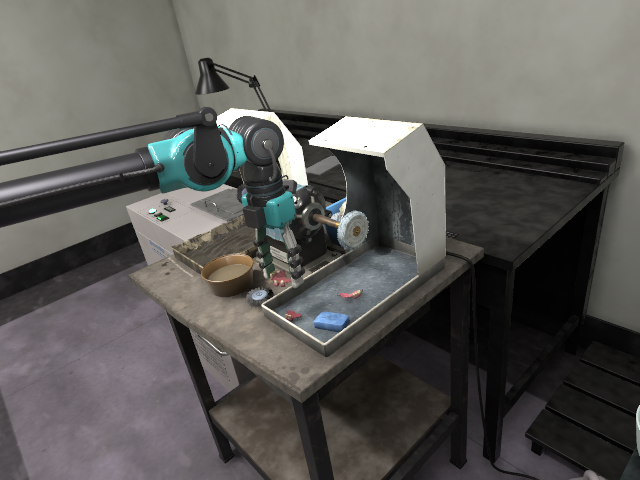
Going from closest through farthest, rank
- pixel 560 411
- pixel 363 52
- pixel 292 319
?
pixel 292 319
pixel 560 411
pixel 363 52

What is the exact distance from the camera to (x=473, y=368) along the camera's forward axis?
1.729 m

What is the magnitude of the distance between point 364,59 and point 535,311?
4.298 ft

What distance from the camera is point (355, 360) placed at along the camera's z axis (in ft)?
2.777

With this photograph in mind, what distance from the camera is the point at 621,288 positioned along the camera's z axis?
1545 millimetres

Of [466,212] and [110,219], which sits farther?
[110,219]

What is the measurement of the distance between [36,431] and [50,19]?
2.238 metres

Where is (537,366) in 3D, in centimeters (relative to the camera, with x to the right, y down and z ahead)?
(71.8, 41.7, 145.1)

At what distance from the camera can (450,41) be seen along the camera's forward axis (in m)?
1.638

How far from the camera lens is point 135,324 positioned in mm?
2315

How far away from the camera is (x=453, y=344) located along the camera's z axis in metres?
1.165

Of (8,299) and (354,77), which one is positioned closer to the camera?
(354,77)

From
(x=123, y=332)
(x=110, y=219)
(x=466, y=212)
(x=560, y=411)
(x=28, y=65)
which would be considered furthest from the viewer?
(x=110, y=219)

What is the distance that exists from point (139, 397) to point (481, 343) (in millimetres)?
1451

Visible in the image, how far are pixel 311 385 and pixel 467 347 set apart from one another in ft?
1.962

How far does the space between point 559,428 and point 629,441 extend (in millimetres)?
183

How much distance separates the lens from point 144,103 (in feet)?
9.926

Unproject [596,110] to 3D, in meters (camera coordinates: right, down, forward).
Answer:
(0.867, -0.406, 1.378)

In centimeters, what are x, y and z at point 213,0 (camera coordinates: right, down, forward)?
(-63.6, -143.0, 262.4)

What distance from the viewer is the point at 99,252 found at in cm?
307.6

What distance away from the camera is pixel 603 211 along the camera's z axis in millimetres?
1451

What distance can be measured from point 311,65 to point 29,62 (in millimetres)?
1670

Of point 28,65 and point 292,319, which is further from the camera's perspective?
point 28,65
